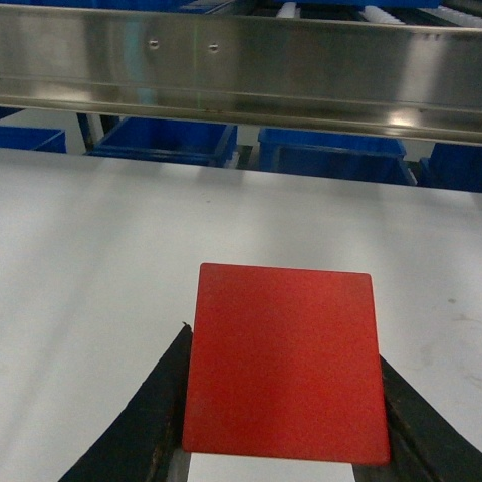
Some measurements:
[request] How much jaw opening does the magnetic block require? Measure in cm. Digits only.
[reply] 3.5
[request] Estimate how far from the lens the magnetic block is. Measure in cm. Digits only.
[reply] 7.4
